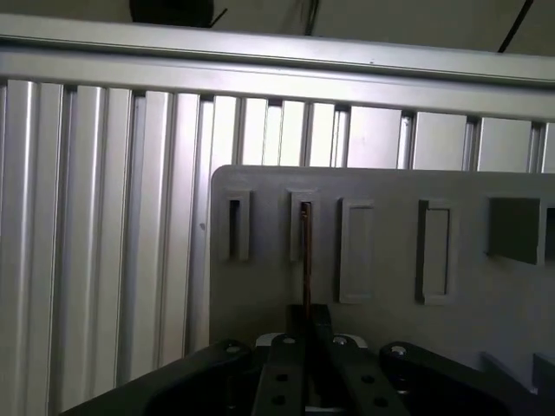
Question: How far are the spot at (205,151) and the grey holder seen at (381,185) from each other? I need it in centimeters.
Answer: They're about 10.3 centimeters apart.

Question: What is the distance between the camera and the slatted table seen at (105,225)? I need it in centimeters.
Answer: Somewhere near 20.0 centimeters.

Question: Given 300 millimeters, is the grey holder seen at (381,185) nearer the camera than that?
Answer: Yep.

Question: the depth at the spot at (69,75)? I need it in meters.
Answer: Roughly 0.196 meters.

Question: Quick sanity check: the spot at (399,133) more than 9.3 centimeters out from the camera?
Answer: Yep.

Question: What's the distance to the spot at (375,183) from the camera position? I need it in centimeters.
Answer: About 19.2 centimeters.

